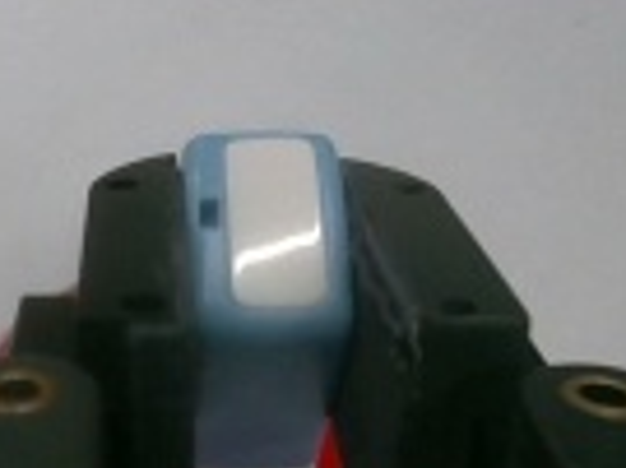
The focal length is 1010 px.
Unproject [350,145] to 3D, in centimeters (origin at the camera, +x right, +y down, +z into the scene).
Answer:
(0.7, -1.7, 20.6)

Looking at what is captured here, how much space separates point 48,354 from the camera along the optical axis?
0.283ft

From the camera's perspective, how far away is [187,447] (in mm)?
83

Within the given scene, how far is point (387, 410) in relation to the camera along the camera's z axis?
89 mm

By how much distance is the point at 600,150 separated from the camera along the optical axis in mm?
217

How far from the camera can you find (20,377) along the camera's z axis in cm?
7.7

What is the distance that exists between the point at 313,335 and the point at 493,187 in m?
0.115

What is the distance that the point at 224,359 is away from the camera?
98mm

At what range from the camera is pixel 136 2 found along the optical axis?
22.2cm

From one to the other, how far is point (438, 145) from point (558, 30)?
0.050 meters

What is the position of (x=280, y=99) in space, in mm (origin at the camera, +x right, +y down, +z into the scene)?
(-7, -27, 211)

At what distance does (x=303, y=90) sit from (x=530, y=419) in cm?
14.4

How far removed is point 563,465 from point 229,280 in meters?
0.038

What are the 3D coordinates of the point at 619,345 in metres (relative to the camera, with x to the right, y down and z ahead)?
(0.054, 0.020, 0.186)

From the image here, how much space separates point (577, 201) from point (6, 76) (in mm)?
116

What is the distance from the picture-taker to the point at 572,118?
0.222 metres

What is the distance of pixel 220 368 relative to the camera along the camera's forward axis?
0.322 feet

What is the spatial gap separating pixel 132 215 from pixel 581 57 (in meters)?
0.158
